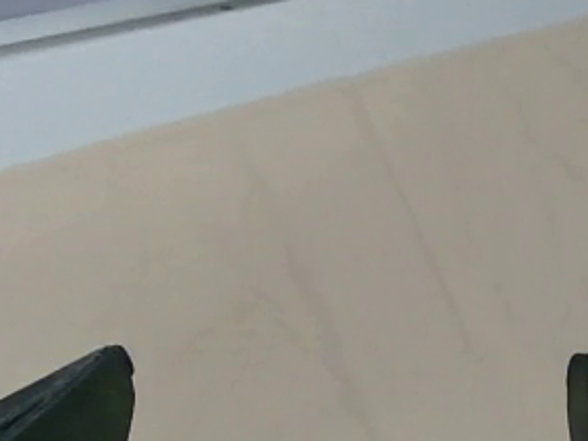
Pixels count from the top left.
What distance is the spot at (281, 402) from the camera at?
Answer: About 466 mm.
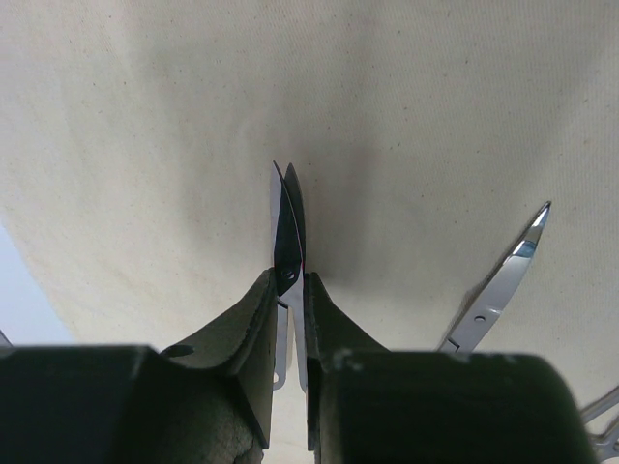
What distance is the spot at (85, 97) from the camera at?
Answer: About 130 mm.
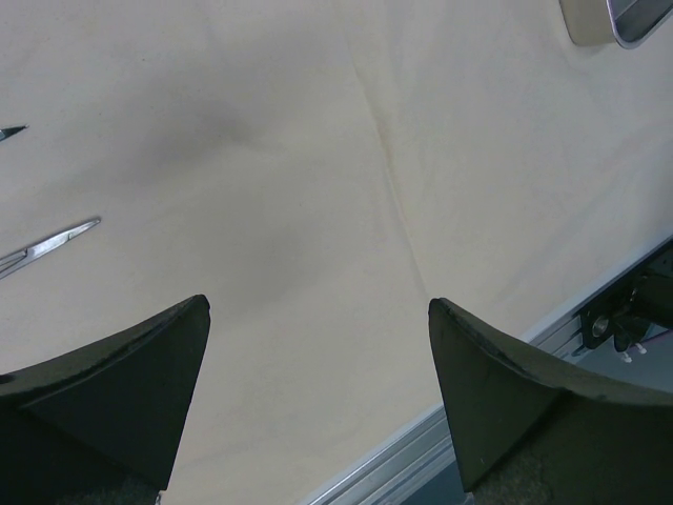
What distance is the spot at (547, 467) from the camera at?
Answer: About 67 mm.
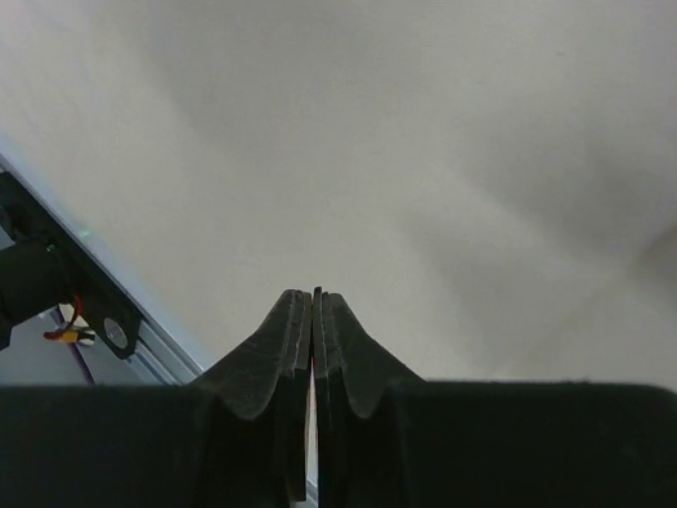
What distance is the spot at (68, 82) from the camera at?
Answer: About 322 mm.
